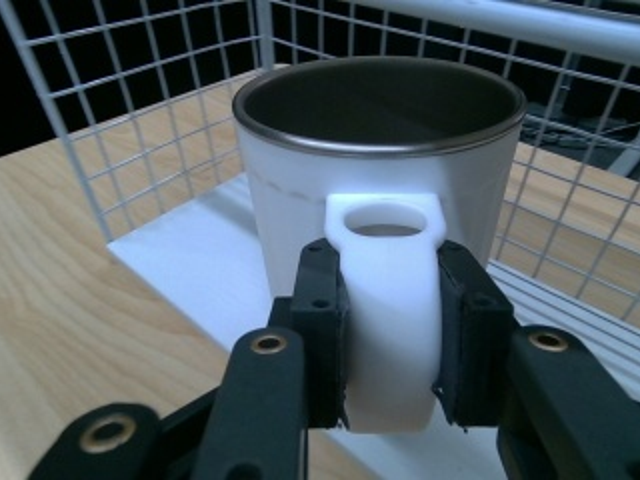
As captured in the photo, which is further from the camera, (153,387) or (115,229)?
(115,229)

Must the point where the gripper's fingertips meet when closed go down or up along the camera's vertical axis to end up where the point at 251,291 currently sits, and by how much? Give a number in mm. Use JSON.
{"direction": "down", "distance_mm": 23}

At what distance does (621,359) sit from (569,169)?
0.218 metres

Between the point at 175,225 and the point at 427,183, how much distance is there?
24.6 centimetres

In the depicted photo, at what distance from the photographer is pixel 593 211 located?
0.332m

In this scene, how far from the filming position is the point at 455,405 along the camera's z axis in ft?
0.241

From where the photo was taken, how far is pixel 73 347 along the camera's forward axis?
0.250 metres

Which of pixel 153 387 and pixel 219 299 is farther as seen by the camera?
pixel 219 299

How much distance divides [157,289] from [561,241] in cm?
27.2

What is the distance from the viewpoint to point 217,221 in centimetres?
30.8

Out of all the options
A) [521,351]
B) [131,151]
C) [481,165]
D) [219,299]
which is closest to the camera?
[521,351]

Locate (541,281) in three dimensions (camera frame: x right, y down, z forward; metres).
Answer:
(0.141, 0.026, 0.269)

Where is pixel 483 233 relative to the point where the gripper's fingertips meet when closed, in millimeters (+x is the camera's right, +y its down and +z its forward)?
(31, -8, 7)

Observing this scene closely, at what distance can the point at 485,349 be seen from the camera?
69 millimetres

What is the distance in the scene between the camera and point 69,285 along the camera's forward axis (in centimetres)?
28.6

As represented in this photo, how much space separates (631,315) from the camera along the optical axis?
250 mm

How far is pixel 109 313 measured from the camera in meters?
0.268

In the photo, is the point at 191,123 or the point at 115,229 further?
the point at 191,123

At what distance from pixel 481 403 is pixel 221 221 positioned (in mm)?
258

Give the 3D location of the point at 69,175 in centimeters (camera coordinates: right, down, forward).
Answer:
(-21.6, -5.6, 38.5)

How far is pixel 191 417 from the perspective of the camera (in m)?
0.063

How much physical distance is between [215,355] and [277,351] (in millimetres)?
192

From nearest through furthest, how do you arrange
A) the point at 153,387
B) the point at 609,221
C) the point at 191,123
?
the point at 153,387, the point at 609,221, the point at 191,123

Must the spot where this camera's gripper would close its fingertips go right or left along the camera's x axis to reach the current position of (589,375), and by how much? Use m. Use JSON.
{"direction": "right", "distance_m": 0.022}

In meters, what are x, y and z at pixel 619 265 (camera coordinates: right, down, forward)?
(0.204, 0.017, 0.283)

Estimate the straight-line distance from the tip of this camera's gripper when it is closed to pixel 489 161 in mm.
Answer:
37
